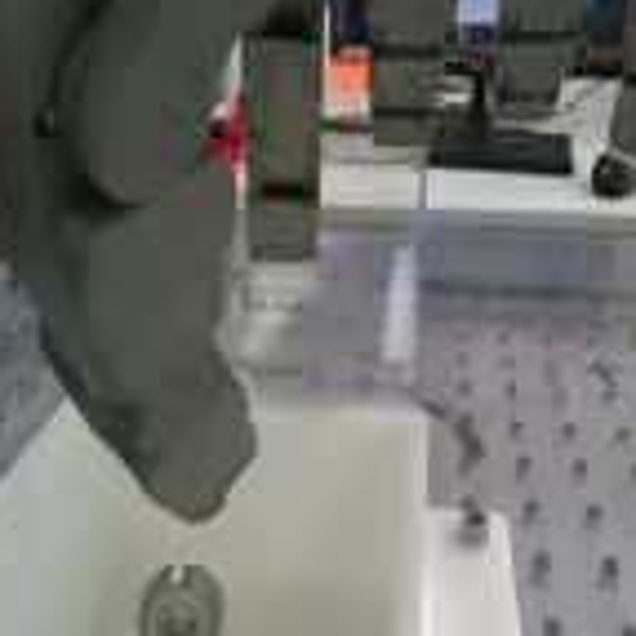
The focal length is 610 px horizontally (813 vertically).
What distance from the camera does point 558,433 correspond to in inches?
10.45

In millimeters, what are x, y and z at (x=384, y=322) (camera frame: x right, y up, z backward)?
(39, -2, -353)

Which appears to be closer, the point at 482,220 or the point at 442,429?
the point at 442,429

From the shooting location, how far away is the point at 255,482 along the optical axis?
0.590 feet

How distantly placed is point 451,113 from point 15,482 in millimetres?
1049

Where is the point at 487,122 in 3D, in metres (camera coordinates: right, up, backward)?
(0.293, 0.256, -1.042)

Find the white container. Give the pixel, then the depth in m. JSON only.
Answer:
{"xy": [331, 500], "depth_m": 0.175}

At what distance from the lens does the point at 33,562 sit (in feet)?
0.541

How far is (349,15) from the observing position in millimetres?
1075

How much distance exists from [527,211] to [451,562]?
1.944 ft

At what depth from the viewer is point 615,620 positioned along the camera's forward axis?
186 mm

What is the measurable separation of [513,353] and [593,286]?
0.338 ft

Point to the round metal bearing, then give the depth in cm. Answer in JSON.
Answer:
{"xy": [180, 615], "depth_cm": 18.8}

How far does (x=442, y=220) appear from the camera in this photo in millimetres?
754

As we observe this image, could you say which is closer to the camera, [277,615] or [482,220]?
[277,615]

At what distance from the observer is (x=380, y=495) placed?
171mm

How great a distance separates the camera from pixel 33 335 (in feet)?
1.187

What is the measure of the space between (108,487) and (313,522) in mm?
63

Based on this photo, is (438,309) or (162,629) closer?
(162,629)
